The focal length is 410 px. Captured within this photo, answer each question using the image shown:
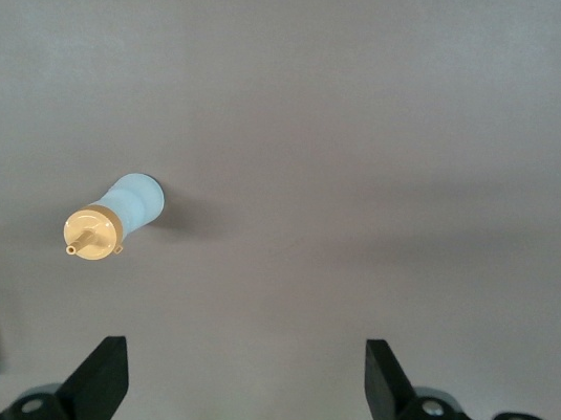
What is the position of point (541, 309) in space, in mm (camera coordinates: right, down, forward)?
(391, 149, 609)

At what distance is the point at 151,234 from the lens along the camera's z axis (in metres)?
0.566

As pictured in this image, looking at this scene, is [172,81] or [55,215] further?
[55,215]

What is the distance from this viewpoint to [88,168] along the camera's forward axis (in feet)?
1.774

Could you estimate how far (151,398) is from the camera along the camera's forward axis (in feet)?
2.094

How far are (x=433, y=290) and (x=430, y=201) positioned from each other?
0.136 m

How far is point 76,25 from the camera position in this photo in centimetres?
49.3

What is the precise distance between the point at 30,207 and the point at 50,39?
22.7cm

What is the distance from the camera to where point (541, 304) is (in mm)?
607

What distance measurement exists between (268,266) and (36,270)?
0.335 meters

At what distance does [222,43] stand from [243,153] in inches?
5.54

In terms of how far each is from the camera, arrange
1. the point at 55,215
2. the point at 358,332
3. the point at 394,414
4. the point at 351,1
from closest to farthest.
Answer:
the point at 394,414 < the point at 351,1 < the point at 55,215 < the point at 358,332

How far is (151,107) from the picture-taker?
0.521 metres

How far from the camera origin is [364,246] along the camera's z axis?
22.72 inches

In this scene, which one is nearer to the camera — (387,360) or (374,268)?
(387,360)

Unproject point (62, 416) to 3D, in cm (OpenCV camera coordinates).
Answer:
(-5.7, 5.4, 10.6)

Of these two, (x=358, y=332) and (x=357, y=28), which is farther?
(x=358, y=332)

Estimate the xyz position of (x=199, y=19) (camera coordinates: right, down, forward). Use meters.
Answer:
(-0.100, -0.237, 0.494)

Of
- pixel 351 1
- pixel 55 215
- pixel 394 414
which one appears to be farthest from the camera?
pixel 55 215

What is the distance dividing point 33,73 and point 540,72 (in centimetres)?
65.3

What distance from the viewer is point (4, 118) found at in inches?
20.54

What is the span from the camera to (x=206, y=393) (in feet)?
2.092

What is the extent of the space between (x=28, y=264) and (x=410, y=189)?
0.549 m
